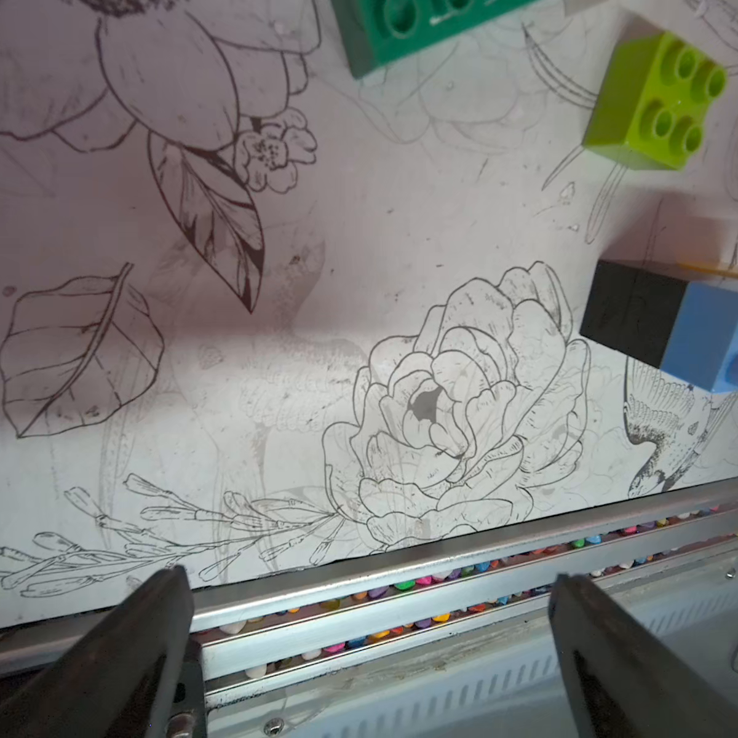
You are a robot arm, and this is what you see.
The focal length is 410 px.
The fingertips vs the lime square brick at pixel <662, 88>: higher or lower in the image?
lower
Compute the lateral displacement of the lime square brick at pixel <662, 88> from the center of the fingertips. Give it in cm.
right by 9.5 cm
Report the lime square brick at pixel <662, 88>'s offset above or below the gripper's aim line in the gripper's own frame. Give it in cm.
up by 10.2 cm
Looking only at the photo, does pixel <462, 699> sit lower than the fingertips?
yes
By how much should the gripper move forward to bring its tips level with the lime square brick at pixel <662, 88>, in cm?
9.7 cm
